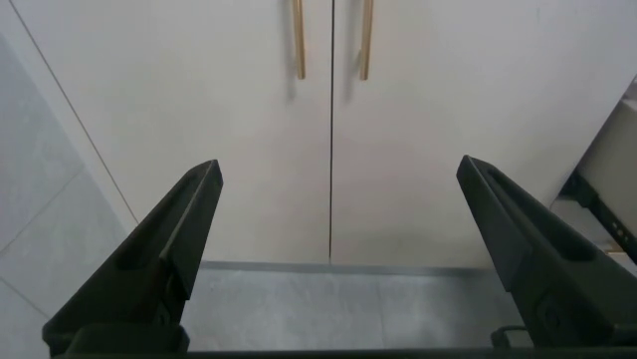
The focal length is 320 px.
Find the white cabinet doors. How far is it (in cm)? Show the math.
Location: (428, 150)
Edges: (333, 134), (596, 134)
Size in pixels = 596 - 333 = 263 px
Real size ~ 39.7 cm
Distance = focal length * real size / size in pixels = 320 * 39.7 / 263 = 48.3 cm
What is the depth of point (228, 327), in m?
0.778
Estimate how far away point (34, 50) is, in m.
0.430
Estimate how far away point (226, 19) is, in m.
0.391
